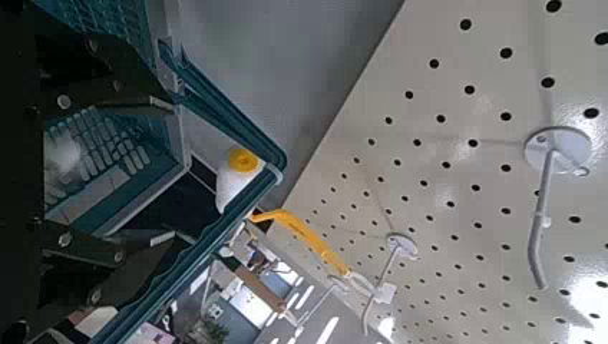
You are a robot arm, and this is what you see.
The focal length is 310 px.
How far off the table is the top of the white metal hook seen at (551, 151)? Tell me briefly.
It reaches 11.5cm.

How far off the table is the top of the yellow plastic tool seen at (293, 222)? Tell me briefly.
It reaches 9.8cm.

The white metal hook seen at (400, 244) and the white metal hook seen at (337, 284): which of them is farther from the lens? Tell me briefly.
The white metal hook seen at (337, 284).

